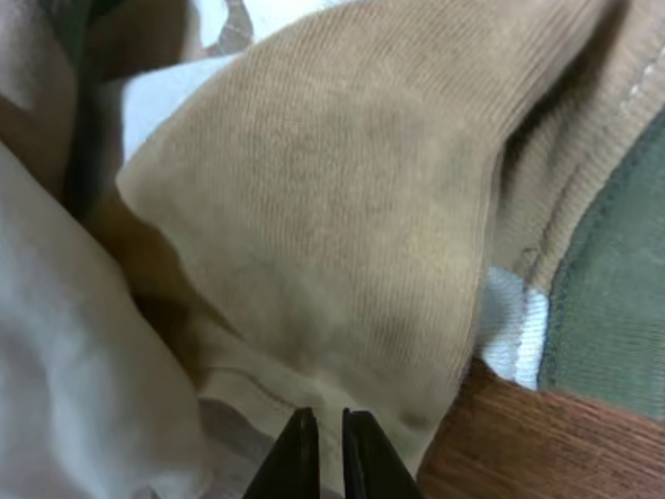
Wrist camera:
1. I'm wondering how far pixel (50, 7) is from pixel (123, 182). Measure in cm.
3.5 centimeters
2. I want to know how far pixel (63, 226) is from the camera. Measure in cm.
10.0 centimeters
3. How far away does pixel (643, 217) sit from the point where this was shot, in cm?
6.4 centimeters
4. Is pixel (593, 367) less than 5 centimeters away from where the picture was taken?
no
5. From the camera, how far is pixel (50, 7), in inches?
3.8 inches
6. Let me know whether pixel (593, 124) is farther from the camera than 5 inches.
no
